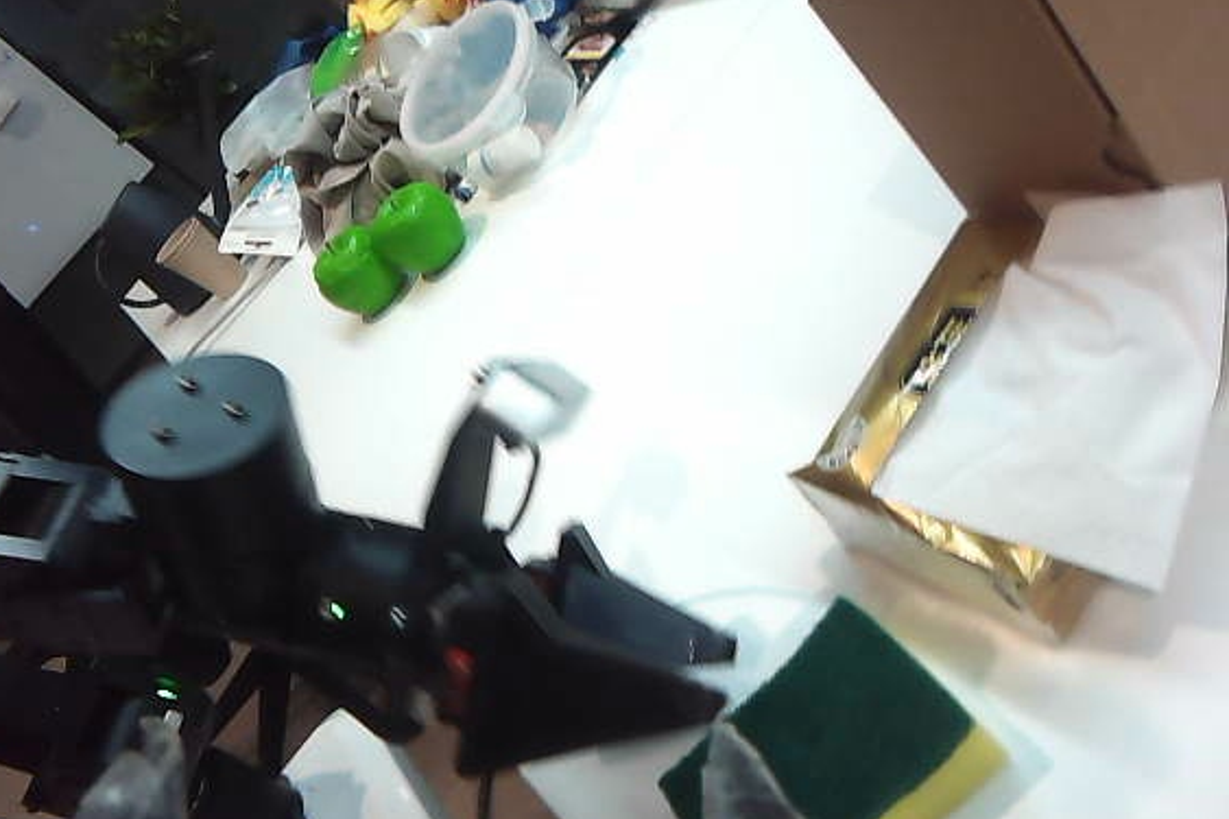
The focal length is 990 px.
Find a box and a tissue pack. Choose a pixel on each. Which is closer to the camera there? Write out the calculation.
Box: pixel (1011, 12), depth ≈ 29.8 cm
Tissue pack: pixel (968, 468), depth ≈ 32.8 cm
Depths: 29.8 < 32.8
Answer: box
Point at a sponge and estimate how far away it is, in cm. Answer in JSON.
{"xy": [858, 739], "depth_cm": 33.4}
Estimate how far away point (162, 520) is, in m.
0.32
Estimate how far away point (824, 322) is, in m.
0.51
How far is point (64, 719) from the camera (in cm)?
47.1
